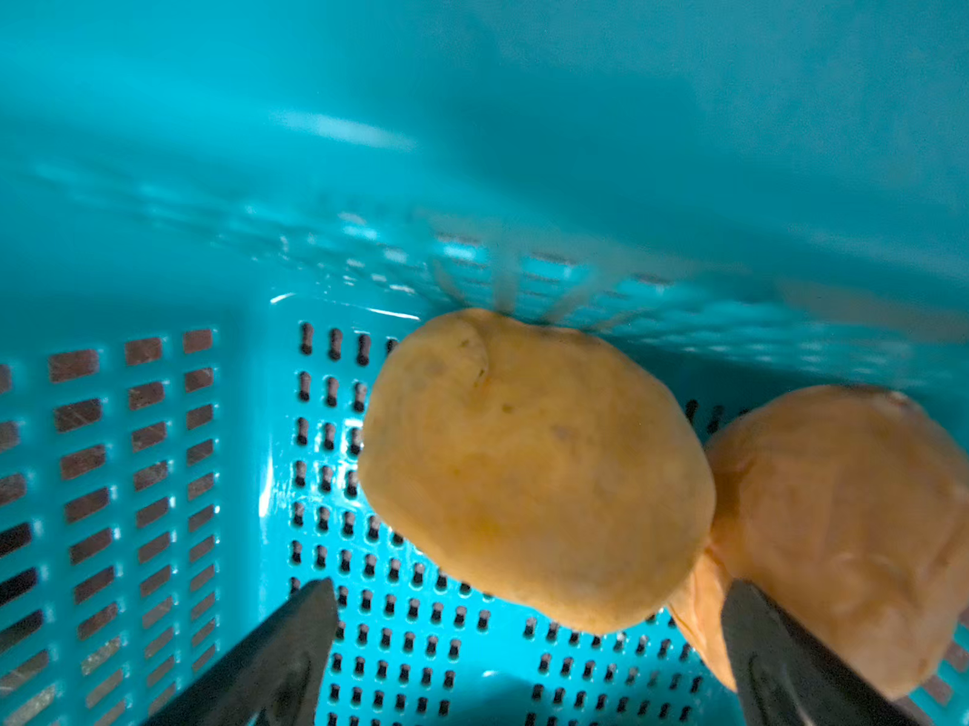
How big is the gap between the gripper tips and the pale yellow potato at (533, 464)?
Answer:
0.035 m
